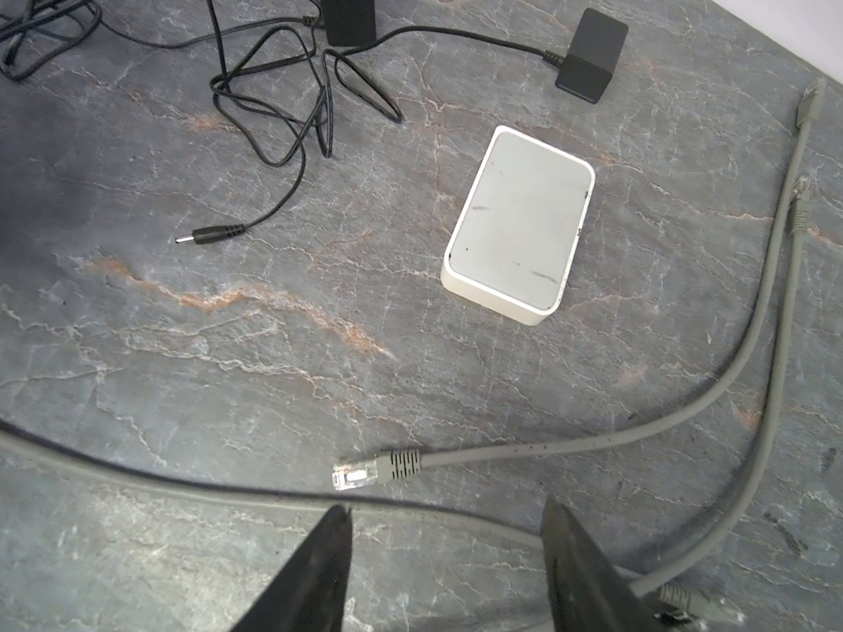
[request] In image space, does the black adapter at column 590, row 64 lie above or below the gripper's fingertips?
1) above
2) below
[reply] 1
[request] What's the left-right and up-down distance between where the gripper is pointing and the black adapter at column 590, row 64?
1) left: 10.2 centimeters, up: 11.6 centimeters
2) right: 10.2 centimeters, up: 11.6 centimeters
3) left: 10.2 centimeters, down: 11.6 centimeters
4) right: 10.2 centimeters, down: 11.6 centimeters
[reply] 2
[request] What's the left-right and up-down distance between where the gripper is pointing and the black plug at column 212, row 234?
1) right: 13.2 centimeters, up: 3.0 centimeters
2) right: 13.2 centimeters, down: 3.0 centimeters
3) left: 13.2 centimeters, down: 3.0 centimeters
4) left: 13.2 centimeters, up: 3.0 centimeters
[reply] 4
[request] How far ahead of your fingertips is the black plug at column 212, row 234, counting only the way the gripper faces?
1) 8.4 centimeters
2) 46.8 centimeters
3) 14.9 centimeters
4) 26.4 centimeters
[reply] 3
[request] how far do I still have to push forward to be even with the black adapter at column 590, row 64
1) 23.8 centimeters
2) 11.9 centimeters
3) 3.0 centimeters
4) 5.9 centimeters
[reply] 1
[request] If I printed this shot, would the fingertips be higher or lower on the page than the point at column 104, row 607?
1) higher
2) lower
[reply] 1
